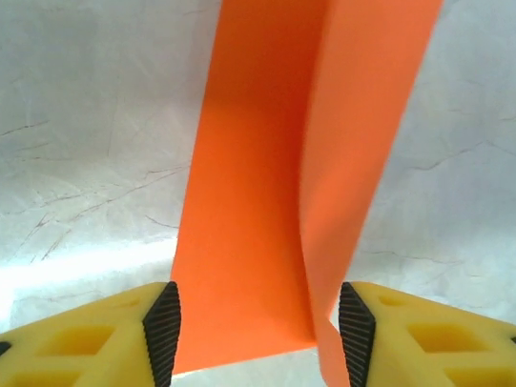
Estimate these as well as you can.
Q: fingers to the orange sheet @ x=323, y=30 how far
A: The orange sheet @ x=323, y=30 is 11.2 centimeters away.
